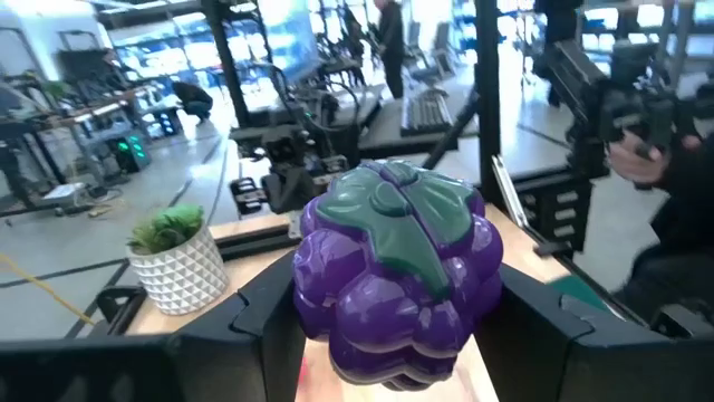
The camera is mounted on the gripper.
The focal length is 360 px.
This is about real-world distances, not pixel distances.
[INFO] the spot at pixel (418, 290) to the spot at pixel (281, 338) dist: 0.030m
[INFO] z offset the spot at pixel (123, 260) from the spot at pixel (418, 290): 2.518m
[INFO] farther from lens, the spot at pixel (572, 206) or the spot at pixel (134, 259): the spot at pixel (572, 206)
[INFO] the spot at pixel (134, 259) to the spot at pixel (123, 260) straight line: 2.450m
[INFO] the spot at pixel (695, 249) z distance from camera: 0.780m
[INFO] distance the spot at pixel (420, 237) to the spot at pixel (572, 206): 0.869m
